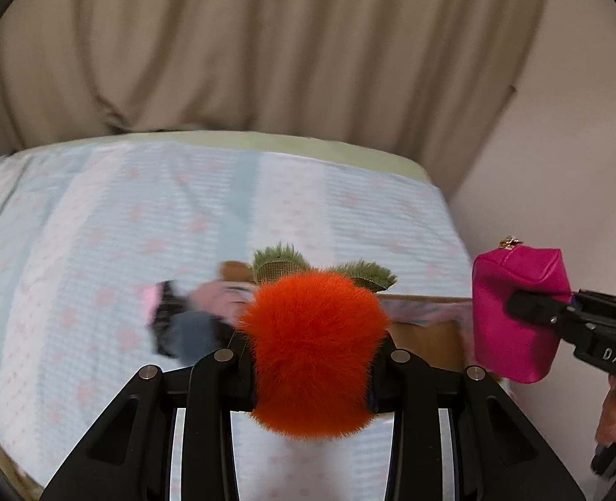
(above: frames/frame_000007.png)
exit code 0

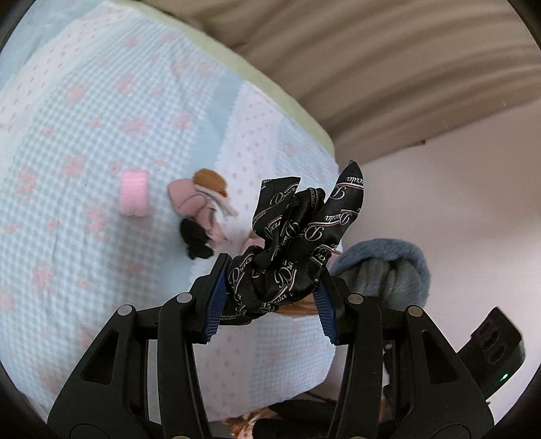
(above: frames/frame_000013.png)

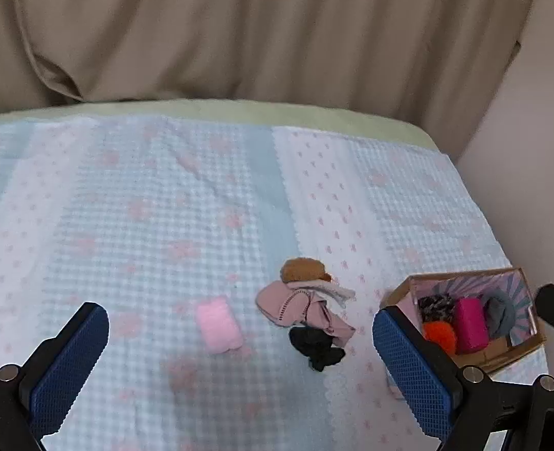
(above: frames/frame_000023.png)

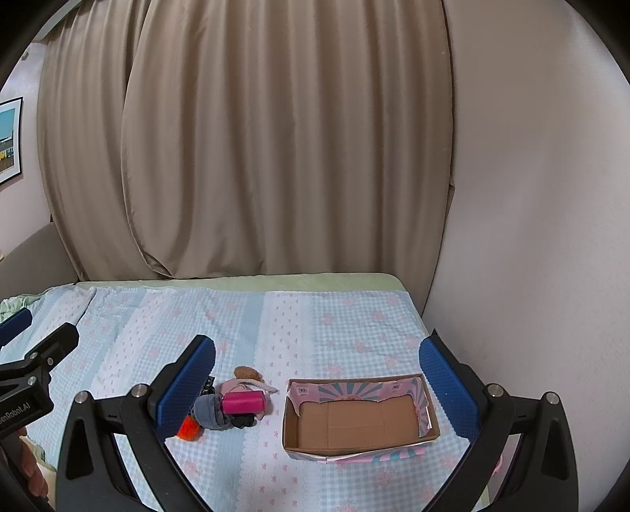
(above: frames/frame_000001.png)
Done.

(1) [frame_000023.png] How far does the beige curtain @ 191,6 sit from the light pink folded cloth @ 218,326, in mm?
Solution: 655 millimeters
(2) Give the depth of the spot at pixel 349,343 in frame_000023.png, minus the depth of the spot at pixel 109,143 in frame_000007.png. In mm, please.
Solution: -137 millimeters
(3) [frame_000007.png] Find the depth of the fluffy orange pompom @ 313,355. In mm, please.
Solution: 77 millimeters
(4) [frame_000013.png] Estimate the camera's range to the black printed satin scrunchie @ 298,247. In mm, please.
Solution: 96 millimeters
